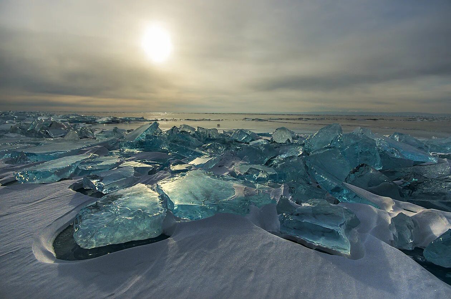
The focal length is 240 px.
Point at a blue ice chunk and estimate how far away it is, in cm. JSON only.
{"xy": [209, 194], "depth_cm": 182.4}
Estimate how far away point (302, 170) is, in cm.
252.3
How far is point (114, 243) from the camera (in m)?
1.44
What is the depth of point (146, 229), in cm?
149.5
